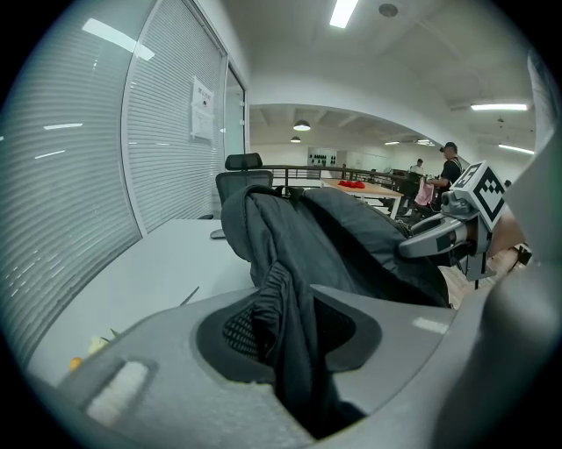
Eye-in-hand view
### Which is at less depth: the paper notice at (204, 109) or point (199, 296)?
point (199, 296)

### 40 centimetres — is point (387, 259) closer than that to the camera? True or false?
true

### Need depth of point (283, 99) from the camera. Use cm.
181.8 centimetres

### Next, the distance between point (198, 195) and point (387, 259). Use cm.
115.1 centimetres

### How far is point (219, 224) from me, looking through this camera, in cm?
57.5 centimetres

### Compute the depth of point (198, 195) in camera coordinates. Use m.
0.933 metres

